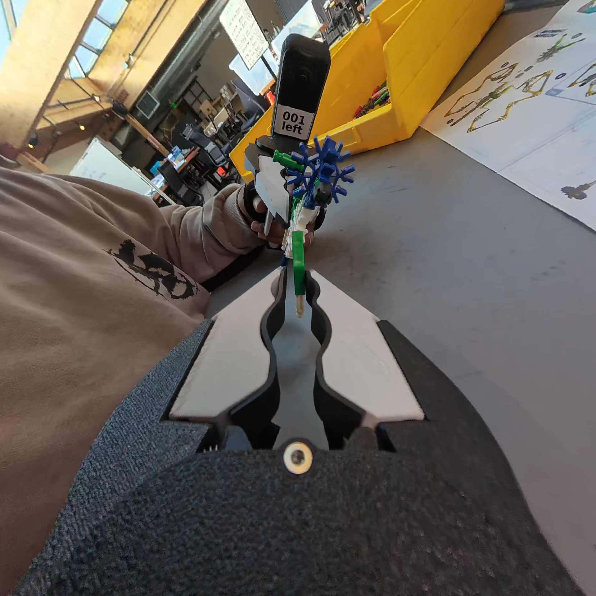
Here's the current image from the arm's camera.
The range from the camera to the surface at (x=215, y=509) is 4.5 cm.
The distance between the lens and the surface at (x=264, y=436) is 20.0 cm.
The scene depth at the surface at (x=224, y=322) is 9.5 cm.
Between the surface at (x=410, y=345) and the surface at (x=489, y=360), the object deeper in the scene is the surface at (x=489, y=360).
The surface at (x=354, y=392) appears at a camera distance of 7.0 cm.
The scene depth at the surface at (x=39, y=320) is 25.8 cm.
